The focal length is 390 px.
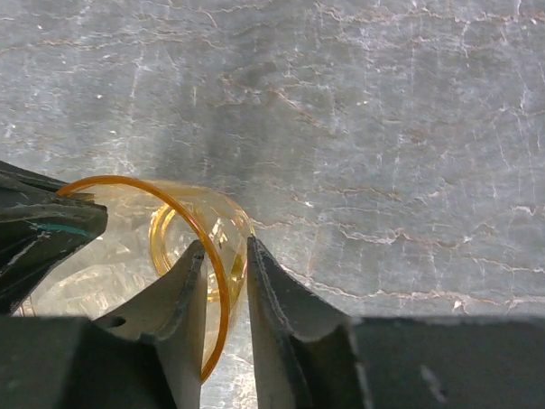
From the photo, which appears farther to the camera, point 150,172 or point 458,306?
point 458,306

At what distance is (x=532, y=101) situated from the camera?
280mm

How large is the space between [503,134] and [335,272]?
0.481ft

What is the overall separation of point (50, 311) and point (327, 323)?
25.2cm

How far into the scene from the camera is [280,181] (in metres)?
0.268

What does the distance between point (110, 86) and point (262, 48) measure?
0.107 meters

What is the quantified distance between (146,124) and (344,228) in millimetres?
153

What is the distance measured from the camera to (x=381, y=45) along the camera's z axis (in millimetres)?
270

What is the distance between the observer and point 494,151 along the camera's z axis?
10.99 inches

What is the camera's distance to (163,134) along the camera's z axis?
0.260 m

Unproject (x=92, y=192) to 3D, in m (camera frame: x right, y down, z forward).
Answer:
(-0.077, -0.005, 0.159)

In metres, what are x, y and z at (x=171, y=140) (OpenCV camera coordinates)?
(-0.069, -0.044, 0.261)

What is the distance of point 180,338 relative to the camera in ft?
0.228

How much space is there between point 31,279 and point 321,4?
0.241m

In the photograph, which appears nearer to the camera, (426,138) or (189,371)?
(189,371)

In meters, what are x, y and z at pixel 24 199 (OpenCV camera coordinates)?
(-0.075, -0.002, 0.110)

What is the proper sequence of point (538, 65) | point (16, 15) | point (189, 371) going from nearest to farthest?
point (189, 371), point (16, 15), point (538, 65)

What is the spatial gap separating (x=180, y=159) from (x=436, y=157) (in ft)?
0.571

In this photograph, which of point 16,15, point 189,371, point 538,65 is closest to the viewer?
point 189,371

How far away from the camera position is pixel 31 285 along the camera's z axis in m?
0.128

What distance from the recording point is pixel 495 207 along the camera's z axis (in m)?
0.281

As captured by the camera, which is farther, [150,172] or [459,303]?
[459,303]

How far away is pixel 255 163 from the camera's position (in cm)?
26.6
